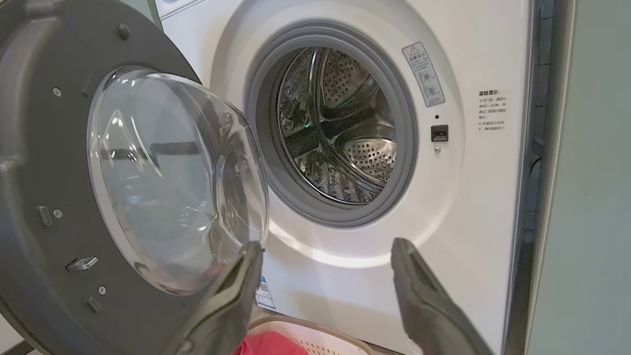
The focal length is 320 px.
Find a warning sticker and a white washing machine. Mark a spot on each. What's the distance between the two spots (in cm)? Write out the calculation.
Warning sticker: at (415, 54), depth ≈ 40.5 cm
White washing machine: at (366, 59), depth ≈ 43.5 cm
Offset across the image ≈ 5.9 cm
Depth offset = 43.5 - 40.5 = 3.0 cm
Straight-line distance = √(offset across the image² + depth offset²) = √(5.9² + 3.0²) = 6.6 cm
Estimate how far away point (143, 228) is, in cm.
31.6
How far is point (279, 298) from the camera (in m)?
0.801
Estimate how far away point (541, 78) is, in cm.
35.9
